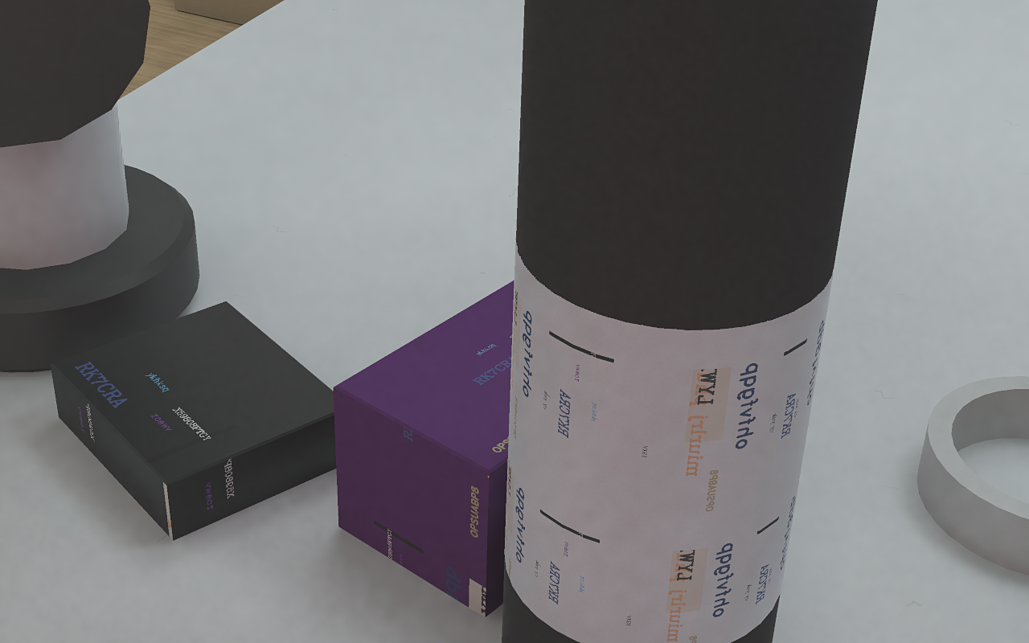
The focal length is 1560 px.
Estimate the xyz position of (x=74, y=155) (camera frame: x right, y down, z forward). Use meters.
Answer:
(-0.176, -0.066, 0.627)

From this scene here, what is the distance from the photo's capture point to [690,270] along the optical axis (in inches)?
15.26

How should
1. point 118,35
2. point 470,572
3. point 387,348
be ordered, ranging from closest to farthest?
point 470,572 → point 118,35 → point 387,348

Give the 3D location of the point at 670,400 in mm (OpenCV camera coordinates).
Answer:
(41, 21, 409)

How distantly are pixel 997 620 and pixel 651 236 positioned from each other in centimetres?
23.5

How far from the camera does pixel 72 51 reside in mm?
583

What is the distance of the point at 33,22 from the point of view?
57.2 centimetres

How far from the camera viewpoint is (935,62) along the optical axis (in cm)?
93.9

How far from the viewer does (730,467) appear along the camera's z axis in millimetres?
425

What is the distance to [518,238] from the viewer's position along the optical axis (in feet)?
1.393

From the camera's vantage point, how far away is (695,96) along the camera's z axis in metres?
0.362

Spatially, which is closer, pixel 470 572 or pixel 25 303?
pixel 470 572

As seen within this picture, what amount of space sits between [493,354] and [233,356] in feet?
0.386

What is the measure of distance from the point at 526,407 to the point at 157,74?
2040 millimetres

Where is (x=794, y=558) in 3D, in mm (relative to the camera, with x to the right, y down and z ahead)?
(100, 85, 559)

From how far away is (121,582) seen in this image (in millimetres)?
538

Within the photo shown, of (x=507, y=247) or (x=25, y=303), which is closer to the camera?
(x=25, y=303)

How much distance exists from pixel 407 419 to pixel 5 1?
0.215m

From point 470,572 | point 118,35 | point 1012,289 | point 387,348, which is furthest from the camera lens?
point 1012,289

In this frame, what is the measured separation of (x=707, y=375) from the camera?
1.329ft

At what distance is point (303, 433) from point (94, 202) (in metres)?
0.149

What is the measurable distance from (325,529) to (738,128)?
0.261 m

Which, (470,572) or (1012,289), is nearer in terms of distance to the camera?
(470,572)
